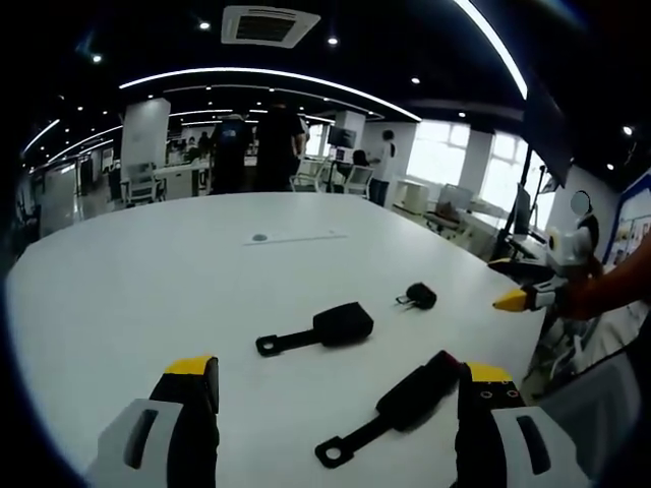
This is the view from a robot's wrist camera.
> Checking: how far is the point at column 159, row 194 from the point at column 354, row 227? I need it in m.
3.11 m
> How far is the point at column 159, row 194 from me, looking through this camera? I need it in m.
2.20 m
> How far is the point at column 512, row 190 located from the point at column 440, row 122? I need it in m.
2.63 m
> quick check: the point at column 354, row 227 or the point at column 512, row 190 closer to cam?
the point at column 354, row 227
> Find the depth of the point at column 208, row 277. I need it in m.
0.36 m
